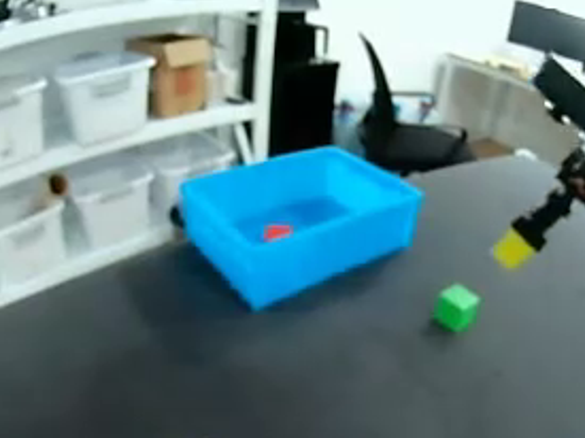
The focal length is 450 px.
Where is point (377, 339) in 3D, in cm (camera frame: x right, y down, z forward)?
(7.6, 10.9, 39.0)

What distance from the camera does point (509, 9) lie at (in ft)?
9.36

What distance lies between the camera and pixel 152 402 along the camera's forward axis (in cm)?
32.5

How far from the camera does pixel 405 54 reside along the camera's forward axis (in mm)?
2582

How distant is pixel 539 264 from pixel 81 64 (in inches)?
57.75

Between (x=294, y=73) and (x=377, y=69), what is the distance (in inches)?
13.97

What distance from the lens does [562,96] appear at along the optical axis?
26.3cm

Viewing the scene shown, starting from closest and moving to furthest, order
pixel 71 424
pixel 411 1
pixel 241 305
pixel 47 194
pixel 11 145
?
pixel 71 424 < pixel 241 305 < pixel 11 145 < pixel 47 194 < pixel 411 1

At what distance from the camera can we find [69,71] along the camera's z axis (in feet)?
4.22

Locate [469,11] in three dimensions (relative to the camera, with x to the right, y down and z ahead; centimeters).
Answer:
(111.3, -147.0, 268.0)

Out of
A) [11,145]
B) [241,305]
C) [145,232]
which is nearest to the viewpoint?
[241,305]

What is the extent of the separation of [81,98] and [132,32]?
1.909ft

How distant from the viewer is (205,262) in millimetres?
493

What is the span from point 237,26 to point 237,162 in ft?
2.06

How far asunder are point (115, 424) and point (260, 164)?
1.129ft

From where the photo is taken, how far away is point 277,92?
1.83 meters

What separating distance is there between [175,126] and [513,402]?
4.514ft

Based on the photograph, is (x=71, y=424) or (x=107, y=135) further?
(x=107, y=135)

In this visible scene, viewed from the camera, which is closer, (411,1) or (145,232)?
(145,232)

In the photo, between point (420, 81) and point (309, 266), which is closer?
point (309, 266)

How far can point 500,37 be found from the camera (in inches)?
115.63

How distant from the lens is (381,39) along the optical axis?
96.53 inches

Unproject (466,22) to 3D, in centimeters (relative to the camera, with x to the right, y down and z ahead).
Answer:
(110.9, -139.8, 271.5)
